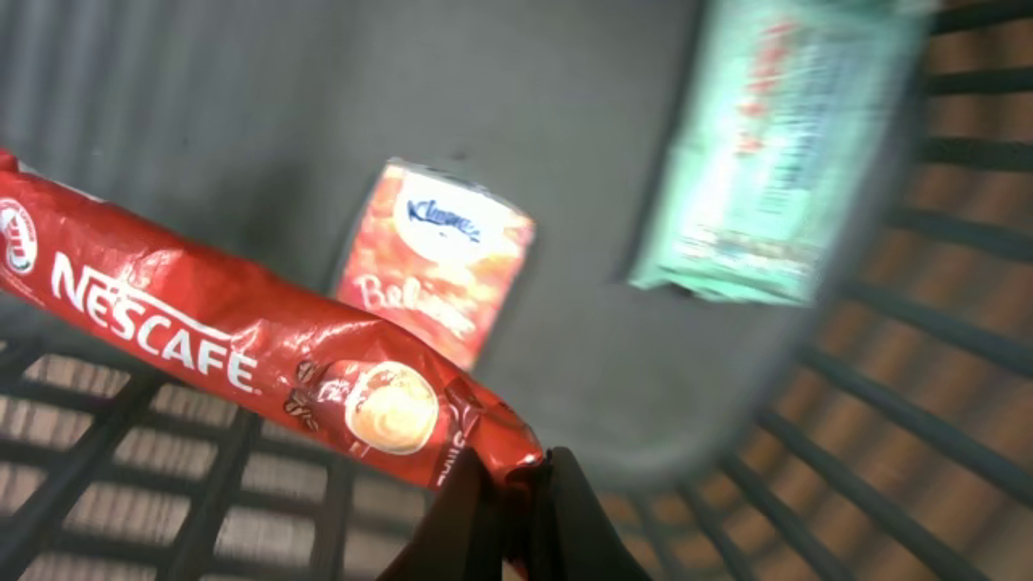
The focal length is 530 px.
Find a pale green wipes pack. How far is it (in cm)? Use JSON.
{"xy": [804, 65], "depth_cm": 17.6}
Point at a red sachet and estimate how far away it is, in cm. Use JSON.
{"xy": [320, 365], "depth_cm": 9.0}
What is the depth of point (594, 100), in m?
0.197
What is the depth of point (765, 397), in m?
0.249
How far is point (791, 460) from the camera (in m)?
0.230
